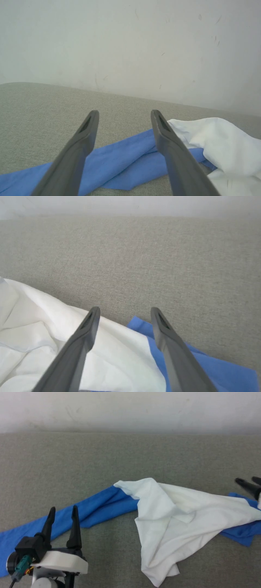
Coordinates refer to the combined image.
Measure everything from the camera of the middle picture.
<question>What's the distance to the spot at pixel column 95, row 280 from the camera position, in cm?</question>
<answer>About 24.4 cm</answer>
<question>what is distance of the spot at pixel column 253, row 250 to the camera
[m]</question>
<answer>About 0.223 m</answer>
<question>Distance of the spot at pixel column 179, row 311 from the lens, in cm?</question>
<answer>About 20.2 cm</answer>
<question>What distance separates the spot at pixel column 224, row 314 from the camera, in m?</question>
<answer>About 0.192 m</answer>
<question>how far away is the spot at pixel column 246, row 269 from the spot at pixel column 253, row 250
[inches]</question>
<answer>About 1.7 in</answer>
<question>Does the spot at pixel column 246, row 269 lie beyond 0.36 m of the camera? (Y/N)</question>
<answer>N</answer>
